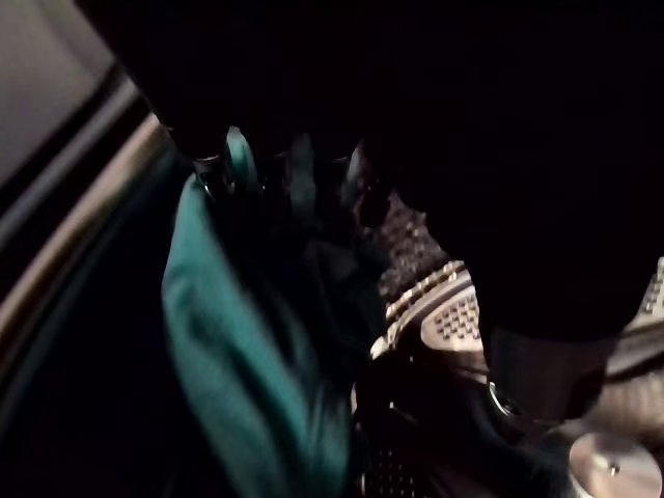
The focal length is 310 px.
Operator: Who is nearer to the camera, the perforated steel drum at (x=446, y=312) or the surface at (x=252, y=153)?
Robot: Pretty sure it's the surface at (x=252, y=153).
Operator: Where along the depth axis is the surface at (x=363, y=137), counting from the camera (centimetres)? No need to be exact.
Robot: Roughly 8cm.
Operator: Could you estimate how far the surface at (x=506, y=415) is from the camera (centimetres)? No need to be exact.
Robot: It's 17cm away.
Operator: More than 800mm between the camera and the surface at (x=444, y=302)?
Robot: no
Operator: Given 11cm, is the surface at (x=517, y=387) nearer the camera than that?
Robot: no
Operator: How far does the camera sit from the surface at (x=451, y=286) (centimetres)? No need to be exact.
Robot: The camera is 48cm from the surface at (x=451, y=286).
